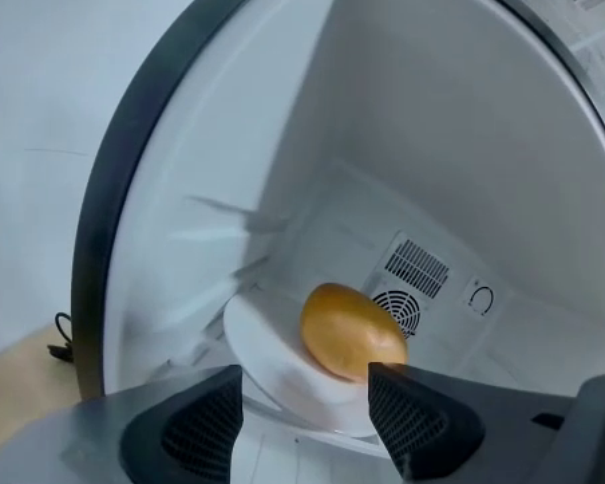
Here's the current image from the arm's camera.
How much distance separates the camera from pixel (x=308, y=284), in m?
About 0.23 m from the camera.
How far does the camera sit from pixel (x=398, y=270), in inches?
Roughly 9 in.
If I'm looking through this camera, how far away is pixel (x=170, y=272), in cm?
That's 6 cm.
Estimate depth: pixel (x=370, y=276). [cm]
Pixel (x=370, y=276) sits about 23 cm away.
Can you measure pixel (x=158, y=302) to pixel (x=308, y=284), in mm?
Somewhere around 185 mm.
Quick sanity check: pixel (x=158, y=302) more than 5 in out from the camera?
No
